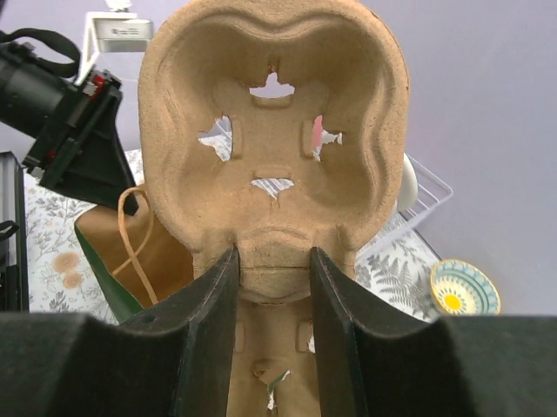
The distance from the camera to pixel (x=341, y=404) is 3.0 inches.
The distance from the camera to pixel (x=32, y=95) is 10.1 inches.
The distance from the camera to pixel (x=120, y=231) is 12.1 inches.
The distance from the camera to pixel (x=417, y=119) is 27.1 inches.
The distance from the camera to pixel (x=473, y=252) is 25.3 inches.
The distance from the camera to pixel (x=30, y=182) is 26.2 inches.
